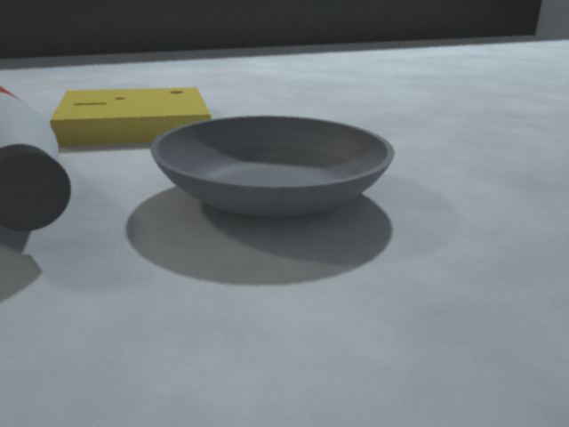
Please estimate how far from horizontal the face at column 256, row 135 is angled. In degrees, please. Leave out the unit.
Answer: 52
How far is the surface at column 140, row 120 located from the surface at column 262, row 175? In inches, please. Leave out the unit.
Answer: 4
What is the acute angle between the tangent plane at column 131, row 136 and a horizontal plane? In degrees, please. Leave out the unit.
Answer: 90
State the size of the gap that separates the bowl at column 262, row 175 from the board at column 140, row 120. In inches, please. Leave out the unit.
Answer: 2
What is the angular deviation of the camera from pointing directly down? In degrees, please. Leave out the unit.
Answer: 66
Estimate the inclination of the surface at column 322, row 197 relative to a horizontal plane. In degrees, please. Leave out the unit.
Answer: 56
